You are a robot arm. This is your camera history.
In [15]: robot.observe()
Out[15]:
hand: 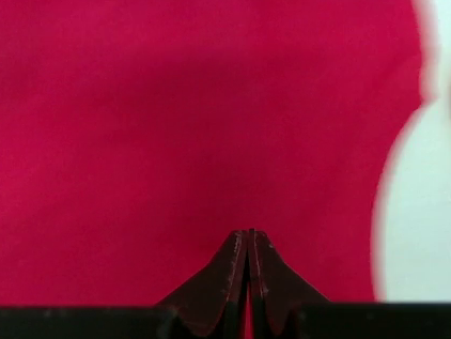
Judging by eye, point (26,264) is 176 mm from the camera.
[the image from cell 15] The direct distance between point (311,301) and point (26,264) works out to 137 mm.
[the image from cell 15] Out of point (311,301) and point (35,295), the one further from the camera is point (35,295).
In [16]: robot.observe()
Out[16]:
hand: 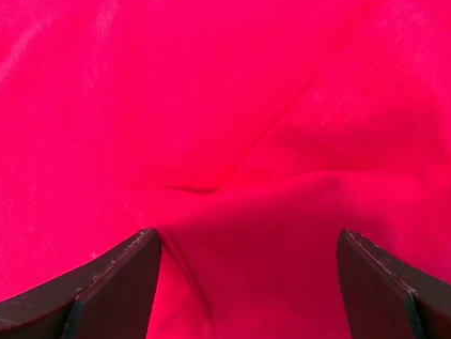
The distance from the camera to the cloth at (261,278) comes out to 185 mm.
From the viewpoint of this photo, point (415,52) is 185 mm away.
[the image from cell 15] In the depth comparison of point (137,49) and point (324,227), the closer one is point (137,49).
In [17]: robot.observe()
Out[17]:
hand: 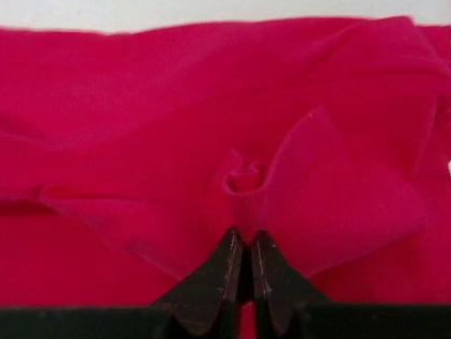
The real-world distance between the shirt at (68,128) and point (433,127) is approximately 212 mm.
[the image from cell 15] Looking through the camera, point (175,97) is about 182 mm away.
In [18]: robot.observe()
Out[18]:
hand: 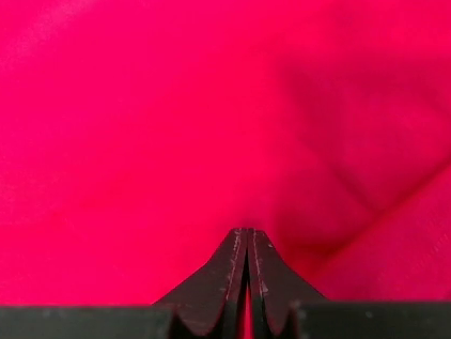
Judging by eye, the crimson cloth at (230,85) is 153 mm from the camera.
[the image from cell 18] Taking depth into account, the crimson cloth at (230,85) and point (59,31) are 63 mm apart.
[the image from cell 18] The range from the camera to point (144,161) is 159 mm.
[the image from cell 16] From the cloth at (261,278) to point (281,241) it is 19 mm.
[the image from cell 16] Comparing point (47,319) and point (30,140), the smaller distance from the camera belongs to point (47,319).
